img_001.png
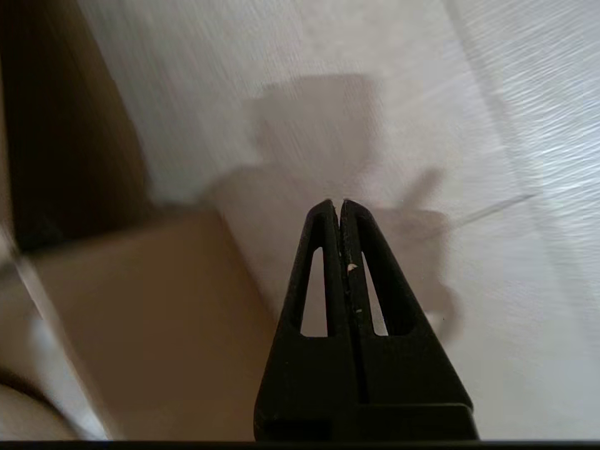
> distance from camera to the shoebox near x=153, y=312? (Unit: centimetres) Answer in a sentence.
It's about 16.9 cm away.
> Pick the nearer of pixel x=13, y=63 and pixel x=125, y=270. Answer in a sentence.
Pixel x=125, y=270 is nearer the lens.
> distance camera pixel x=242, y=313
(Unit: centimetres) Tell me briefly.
Depth: 21.2 cm.
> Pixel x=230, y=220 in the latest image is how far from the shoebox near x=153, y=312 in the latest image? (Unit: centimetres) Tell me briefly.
Approximately 7.0 cm.
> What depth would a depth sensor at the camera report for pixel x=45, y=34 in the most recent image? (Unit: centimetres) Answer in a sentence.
The depth is 23.0 cm.
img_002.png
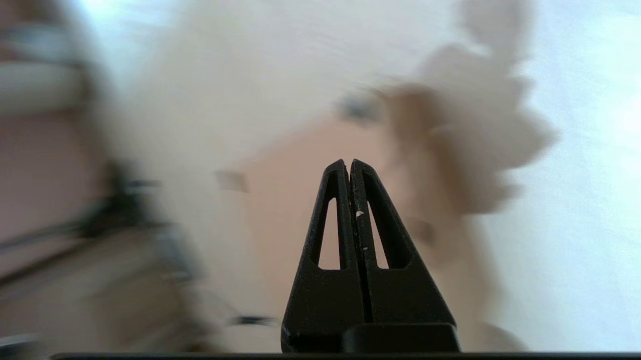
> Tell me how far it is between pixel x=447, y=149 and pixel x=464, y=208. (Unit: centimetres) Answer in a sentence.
The distance is about 8.3 cm.
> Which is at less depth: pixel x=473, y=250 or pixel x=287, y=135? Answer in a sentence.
Pixel x=473, y=250 sits closer.
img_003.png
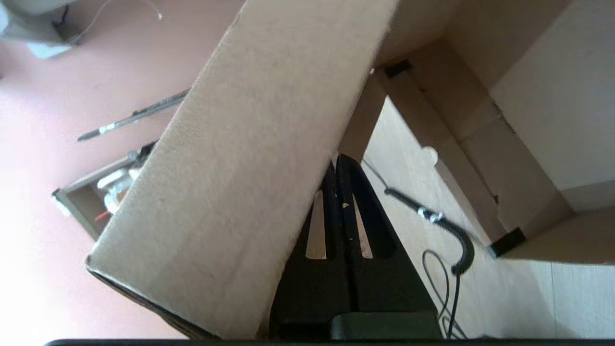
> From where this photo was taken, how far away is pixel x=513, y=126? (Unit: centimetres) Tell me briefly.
Depth: 37.4 cm.
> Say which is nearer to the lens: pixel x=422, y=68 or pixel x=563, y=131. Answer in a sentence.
Pixel x=563, y=131 is in front.
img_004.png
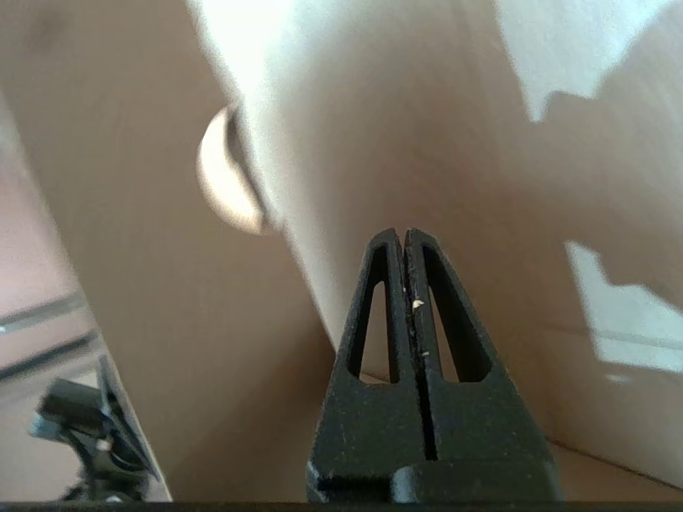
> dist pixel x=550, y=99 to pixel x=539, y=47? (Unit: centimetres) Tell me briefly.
About 1.7 cm.
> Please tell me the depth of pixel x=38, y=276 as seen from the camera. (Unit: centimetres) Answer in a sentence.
That's 123.1 cm.
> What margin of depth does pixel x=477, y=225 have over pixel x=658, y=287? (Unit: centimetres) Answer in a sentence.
Pixel x=477, y=225 is farther by 4.9 cm.
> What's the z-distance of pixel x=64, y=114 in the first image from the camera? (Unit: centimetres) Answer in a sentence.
It's roughly 24.0 cm from the lens.
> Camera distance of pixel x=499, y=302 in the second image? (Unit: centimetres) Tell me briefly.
Around 44.3 cm.
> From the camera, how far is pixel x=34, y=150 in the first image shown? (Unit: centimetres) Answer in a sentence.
That's 25.2 cm.
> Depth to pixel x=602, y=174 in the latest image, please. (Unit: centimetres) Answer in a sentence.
It's roughly 14.4 cm from the lens.
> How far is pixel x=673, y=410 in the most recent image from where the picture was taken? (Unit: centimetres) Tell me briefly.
15.4 cm from the camera.
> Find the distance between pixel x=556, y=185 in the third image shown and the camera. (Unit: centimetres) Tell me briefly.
About 36.5 cm.
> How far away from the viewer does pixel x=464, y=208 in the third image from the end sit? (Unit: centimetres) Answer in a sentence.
I'd estimate 43.0 cm.
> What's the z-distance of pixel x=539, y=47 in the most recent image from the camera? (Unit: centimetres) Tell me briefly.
Maybe 14.5 cm.
